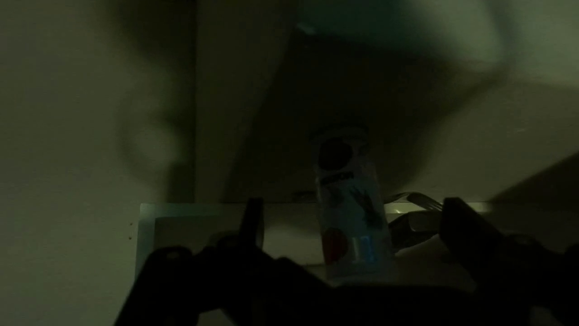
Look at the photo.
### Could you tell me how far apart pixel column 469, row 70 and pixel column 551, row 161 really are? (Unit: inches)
~8.5 inches

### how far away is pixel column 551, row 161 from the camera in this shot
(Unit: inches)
Approximately 12.4 inches.

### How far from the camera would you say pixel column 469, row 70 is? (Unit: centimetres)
Approximately 17.0 centimetres.

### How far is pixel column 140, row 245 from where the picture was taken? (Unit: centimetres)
That's 27.8 centimetres.

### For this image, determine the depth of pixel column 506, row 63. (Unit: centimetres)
Looks like 17.3 centimetres.

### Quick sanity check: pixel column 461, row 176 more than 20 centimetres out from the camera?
yes

